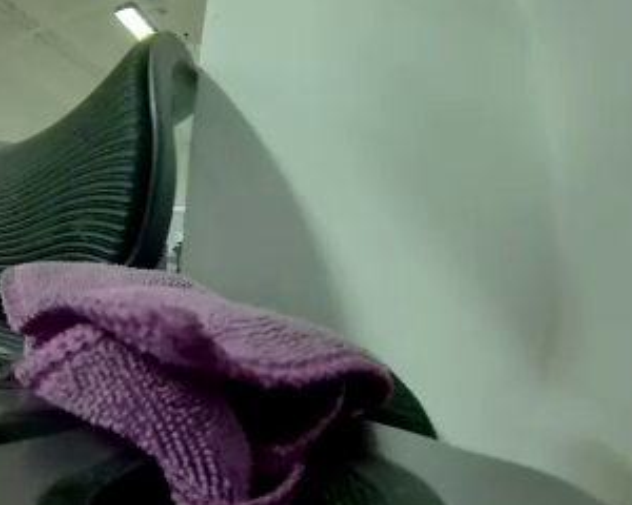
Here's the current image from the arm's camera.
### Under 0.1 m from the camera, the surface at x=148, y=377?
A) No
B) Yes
B)

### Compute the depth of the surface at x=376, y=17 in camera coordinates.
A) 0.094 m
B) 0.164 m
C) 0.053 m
B)

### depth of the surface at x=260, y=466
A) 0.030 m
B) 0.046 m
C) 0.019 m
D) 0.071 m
D)

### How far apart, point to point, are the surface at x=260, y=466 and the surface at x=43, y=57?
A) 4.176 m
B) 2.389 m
A)

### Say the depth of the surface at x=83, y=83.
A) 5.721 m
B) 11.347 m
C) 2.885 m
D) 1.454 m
C)

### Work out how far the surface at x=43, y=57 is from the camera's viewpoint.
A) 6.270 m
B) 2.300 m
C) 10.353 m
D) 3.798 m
B)

